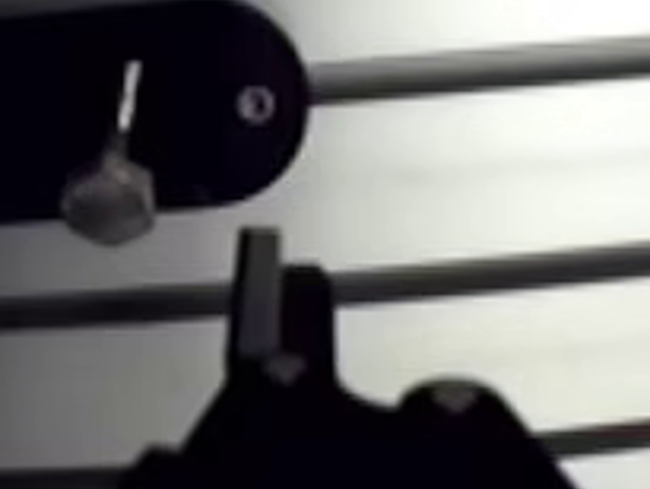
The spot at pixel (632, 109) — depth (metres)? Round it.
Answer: It's about 0.27 metres away.
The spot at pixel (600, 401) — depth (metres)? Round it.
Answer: It's about 0.30 metres away.
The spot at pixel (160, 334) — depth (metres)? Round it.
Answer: It's about 0.29 metres away.
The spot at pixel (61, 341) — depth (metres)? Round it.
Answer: It's about 0.29 metres away.
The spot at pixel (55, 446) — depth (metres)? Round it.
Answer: It's about 0.30 metres away.
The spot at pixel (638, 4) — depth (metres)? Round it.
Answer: It's about 0.26 metres away.
